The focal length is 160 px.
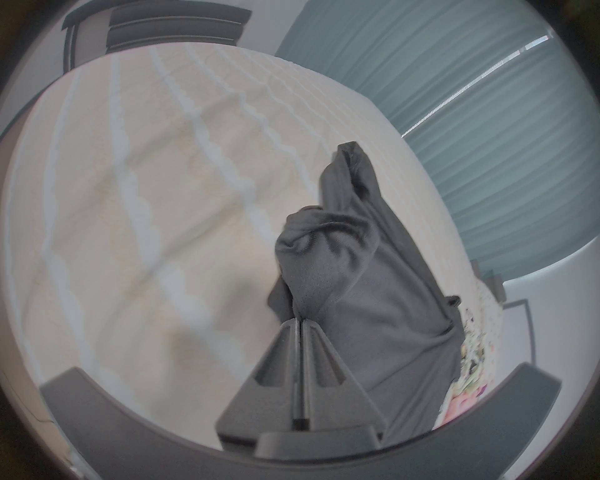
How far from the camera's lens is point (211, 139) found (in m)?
0.124

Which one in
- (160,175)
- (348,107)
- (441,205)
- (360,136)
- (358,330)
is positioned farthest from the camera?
(441,205)

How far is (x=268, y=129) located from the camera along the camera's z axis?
16.8 centimetres

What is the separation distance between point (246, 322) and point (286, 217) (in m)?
0.087

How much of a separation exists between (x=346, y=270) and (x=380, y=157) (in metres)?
0.352

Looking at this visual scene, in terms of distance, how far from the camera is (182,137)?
0.109 meters

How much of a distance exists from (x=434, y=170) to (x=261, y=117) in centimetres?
146.2

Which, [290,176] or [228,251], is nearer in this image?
[228,251]

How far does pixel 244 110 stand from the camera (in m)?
0.161

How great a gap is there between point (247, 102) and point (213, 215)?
17.9cm

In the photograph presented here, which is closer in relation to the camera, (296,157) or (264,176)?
(264,176)

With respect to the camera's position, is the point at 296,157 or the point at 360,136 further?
the point at 360,136

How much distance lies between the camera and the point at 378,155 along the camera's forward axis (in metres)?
0.340

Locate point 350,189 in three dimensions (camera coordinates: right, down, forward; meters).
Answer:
(0.061, -0.059, 0.181)

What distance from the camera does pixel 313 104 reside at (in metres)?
0.271

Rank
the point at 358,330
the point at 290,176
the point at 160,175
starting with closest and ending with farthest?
the point at 160,175, the point at 358,330, the point at 290,176

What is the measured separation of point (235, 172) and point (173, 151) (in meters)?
0.057

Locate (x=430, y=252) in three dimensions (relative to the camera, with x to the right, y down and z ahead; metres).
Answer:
(0.306, 0.028, 0.314)

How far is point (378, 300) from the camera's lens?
6.08 inches

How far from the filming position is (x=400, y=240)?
20.6 cm

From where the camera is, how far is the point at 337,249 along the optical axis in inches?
5.10

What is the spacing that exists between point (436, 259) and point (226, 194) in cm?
45.6

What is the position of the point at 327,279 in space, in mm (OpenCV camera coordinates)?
(20, 28, 115)
